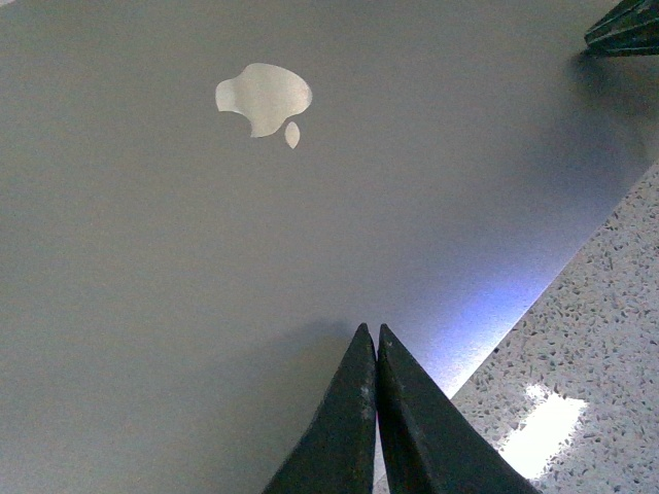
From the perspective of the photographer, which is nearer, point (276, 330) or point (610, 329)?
point (276, 330)

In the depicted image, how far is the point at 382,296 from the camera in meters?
0.115

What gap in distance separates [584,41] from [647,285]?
0.363 ft

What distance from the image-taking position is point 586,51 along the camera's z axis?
0.558 feet

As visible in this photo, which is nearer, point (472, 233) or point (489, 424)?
point (472, 233)

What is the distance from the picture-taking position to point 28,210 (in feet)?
0.403

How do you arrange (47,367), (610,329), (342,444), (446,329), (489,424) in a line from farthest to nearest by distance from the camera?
1. (610,329)
2. (489,424)
3. (446,329)
4. (47,367)
5. (342,444)

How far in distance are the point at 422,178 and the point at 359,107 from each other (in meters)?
0.033

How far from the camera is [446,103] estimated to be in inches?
5.61

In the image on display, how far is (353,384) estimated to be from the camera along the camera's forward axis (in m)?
0.075

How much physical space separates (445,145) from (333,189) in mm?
42

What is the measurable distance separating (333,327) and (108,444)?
62 mm

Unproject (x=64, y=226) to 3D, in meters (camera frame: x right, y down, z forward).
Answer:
(-0.079, -0.008, 0.121)

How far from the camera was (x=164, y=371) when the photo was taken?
0.105 meters

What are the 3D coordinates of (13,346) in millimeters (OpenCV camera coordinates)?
(-82, 24, 106)

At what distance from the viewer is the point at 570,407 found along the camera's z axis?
0.538 feet

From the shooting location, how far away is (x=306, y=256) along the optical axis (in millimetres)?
116

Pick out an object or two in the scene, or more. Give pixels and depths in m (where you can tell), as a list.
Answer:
- logo (263,96)
- lid (206,256): 0.116 m
